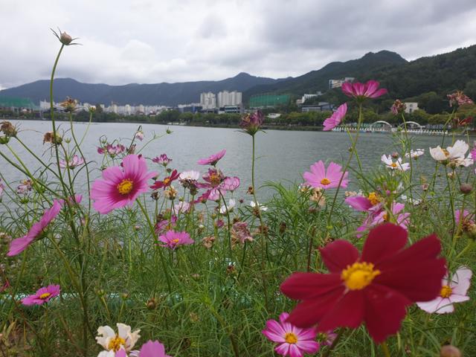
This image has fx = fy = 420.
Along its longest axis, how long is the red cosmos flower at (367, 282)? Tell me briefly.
I'd guess 3.2 inches.
